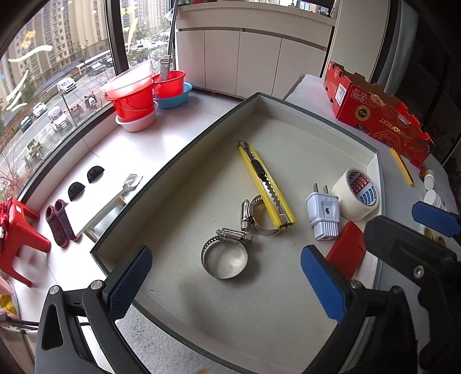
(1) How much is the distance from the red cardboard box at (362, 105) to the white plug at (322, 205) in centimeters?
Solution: about 26.1 centimeters
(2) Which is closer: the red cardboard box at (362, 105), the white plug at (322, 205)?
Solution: the white plug
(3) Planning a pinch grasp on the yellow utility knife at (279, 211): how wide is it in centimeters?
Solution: about 1.7 centimeters
